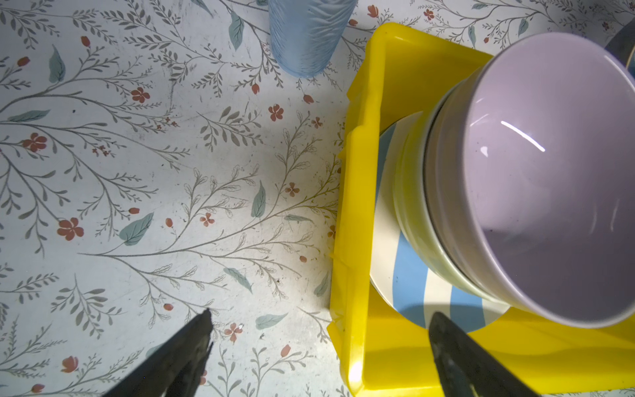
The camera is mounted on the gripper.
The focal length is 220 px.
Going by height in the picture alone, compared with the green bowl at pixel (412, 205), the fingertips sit lower.
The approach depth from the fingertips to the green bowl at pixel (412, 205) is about 2.6 in.
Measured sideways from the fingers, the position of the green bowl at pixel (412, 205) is 2.5 in right.
